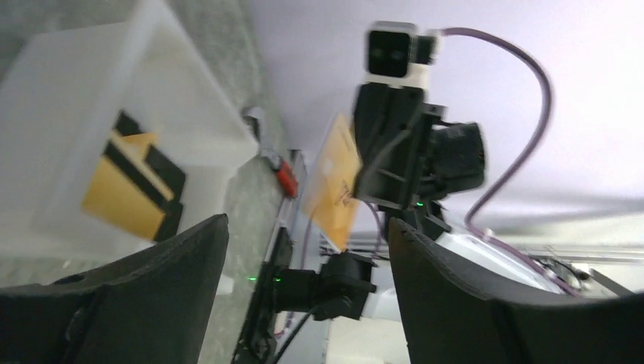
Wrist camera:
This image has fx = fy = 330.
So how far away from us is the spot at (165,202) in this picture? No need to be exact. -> about 0.25 meters
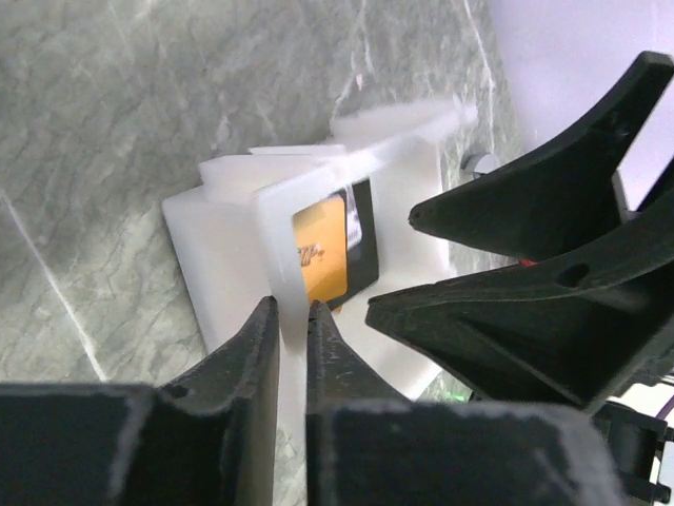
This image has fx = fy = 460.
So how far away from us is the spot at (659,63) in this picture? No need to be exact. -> about 0.17 meters
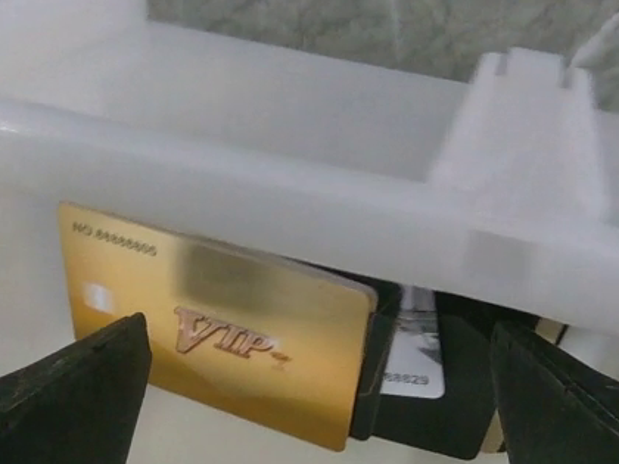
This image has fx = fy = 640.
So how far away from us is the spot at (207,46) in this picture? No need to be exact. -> about 0.17 meters
